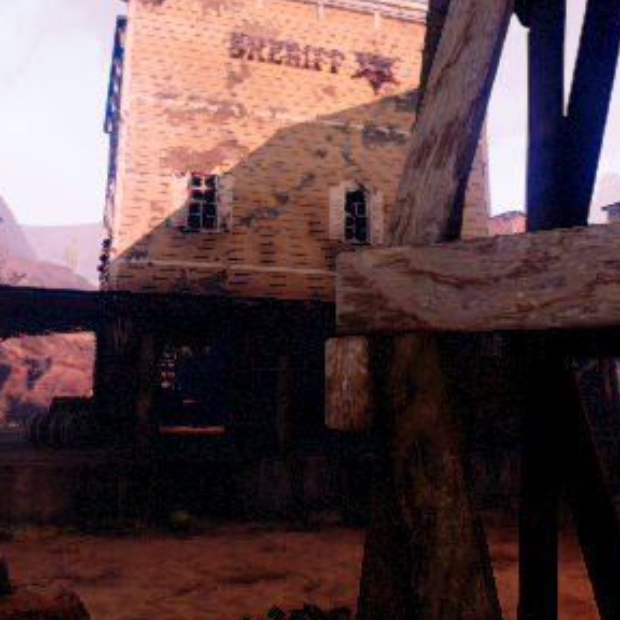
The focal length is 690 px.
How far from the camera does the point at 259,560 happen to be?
30.3 ft

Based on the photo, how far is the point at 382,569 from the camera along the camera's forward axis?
1.44 meters

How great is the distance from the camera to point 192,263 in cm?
1621

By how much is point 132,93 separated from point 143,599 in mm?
12175

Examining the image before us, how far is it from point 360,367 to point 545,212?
1328 millimetres

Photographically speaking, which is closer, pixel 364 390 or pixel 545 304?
pixel 545 304

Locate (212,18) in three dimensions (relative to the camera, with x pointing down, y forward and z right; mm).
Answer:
(-7561, 16994, -2519)

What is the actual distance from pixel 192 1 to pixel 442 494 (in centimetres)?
1789

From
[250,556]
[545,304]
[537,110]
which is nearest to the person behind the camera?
[545,304]

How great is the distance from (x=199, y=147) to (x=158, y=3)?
3887 millimetres

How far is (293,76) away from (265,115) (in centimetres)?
142

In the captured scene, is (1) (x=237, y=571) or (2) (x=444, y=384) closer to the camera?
(2) (x=444, y=384)

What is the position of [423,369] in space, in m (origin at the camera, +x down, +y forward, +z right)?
(0.11, 1.40, 0.23)

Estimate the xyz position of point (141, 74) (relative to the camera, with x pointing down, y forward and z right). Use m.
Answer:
(-5.81, 16.25, -4.13)

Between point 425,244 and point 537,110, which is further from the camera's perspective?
point 537,110

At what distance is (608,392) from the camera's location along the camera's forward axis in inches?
587

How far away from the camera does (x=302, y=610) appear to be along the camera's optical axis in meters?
7.12

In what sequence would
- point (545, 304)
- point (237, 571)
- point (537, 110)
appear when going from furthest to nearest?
point (237, 571)
point (537, 110)
point (545, 304)

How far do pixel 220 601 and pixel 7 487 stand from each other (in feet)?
17.0

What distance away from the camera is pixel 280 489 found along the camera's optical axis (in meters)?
12.4

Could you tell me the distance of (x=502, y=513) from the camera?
41.9ft

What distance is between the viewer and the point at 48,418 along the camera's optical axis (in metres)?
14.3

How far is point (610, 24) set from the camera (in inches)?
94.1
